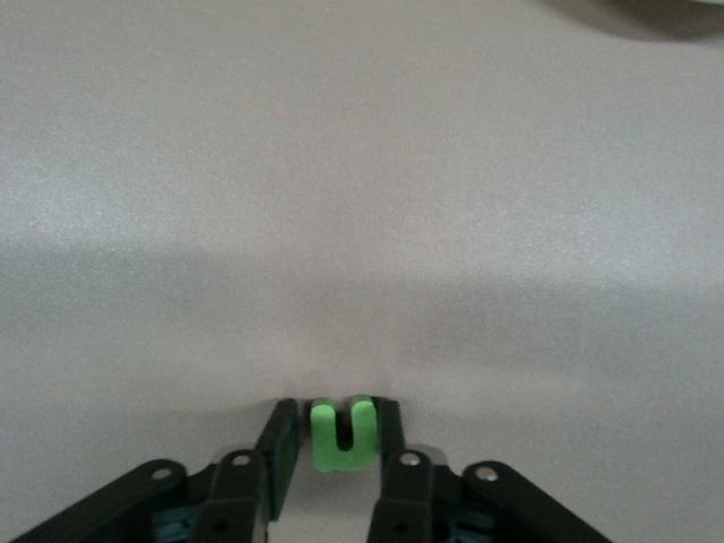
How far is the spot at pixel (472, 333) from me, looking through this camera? 16.1 cm
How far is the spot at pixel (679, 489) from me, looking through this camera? 16.6 cm
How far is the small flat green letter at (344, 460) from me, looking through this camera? 15.1 cm
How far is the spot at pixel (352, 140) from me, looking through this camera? 15.6 cm
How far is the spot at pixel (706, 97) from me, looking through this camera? 16.4 cm
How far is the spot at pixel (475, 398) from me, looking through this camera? 16.1 cm
